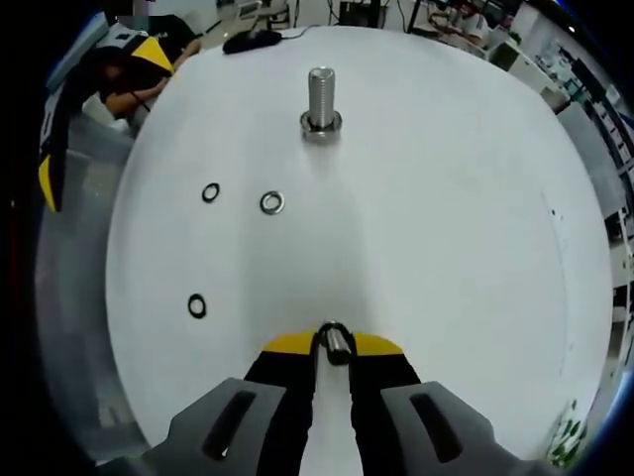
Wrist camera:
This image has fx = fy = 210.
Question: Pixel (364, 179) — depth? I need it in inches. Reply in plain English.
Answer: Depth: 6.3 inches.

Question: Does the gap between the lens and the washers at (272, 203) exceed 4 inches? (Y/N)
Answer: Y

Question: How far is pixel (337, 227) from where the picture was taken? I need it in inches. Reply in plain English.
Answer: About 5.9 inches.

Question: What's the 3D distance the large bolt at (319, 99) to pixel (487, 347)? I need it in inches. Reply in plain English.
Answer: 9.5 inches or so.

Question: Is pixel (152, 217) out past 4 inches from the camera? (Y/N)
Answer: Y

